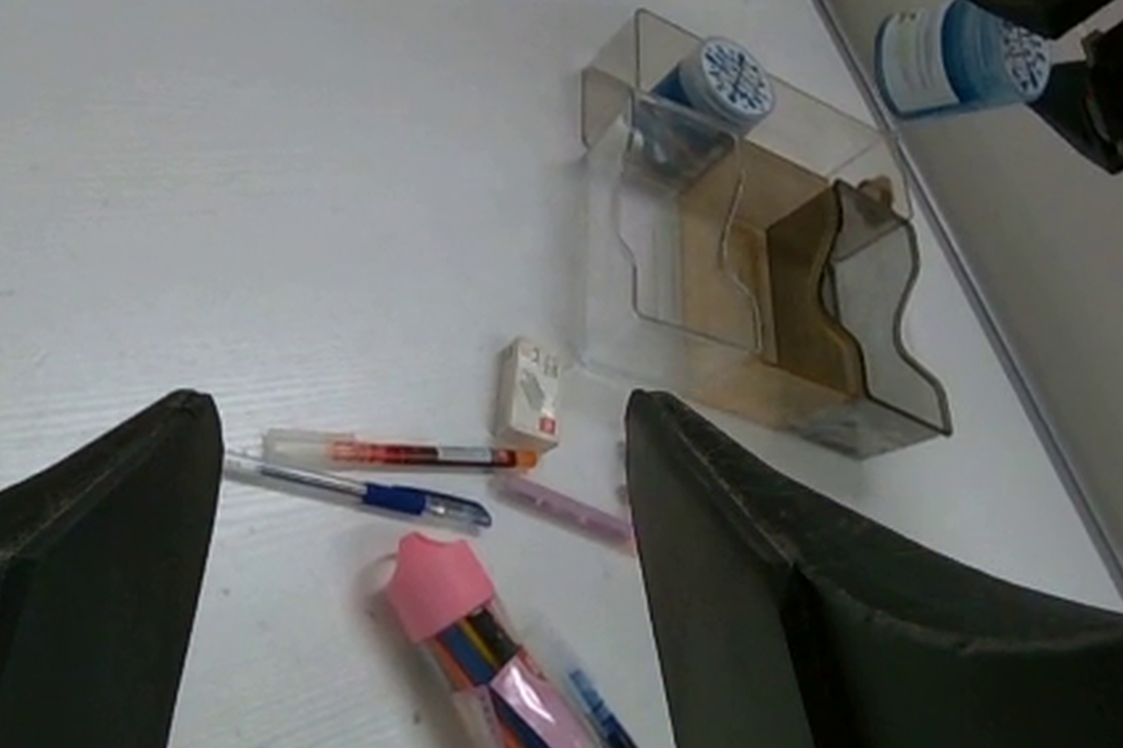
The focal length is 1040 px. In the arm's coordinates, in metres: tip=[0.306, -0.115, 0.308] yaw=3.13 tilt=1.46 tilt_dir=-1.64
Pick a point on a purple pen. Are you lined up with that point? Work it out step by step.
Purple pen: pixel (606, 527)
Where the gripper would land if lowered vertically: (56, 729)
Gap right in the image ≈ 0.250 m
Gap up in the image ≈ 0.115 m
Image right, in the arm's axes = (cos(yaw), sin(yaw)) = (cos(3.13), sin(3.13)) = (-1.000, 0.012)
Image up, in the arm's axes = (-sin(yaw), cos(yaw)) = (-0.012, -1.000)
Move = gap right × image right + gap up × image up = 0.250 × (-1.000, 0.012) + 0.115 × (-0.012, -1.000) = (-0.251, -0.112) m
New position = tip + move = (0.306, -0.115) + (-0.251, -0.112) = (0.055, -0.227) m
Distance to move = √((-0.251)² + (-0.112)²) = 0.275 m
Lined up (within 0.02 m)? 0.275 ≥ 0.02, so no
